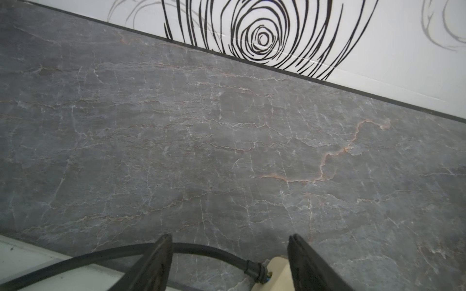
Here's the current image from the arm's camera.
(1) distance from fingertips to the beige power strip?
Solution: 0.08 m
